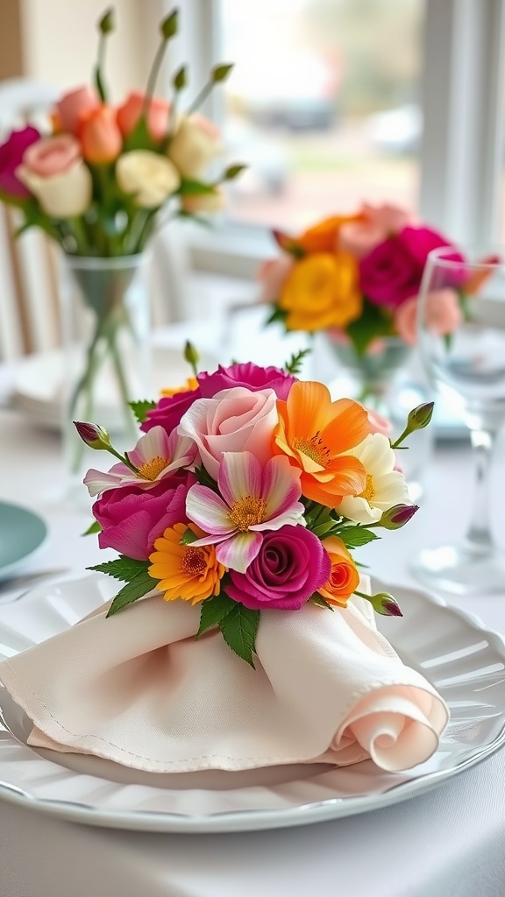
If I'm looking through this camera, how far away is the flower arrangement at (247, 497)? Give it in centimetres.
80.6 cm
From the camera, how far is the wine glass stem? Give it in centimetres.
107.1 cm
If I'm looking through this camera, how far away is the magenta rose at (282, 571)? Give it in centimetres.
80.1 cm
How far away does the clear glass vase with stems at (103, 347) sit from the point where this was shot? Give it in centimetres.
126.4 cm
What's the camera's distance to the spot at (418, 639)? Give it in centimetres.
89.5 cm
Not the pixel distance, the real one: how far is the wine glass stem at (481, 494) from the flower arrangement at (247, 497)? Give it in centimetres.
30.5 cm
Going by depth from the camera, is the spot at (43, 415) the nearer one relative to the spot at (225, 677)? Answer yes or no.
No
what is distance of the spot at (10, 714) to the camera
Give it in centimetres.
82.2 cm
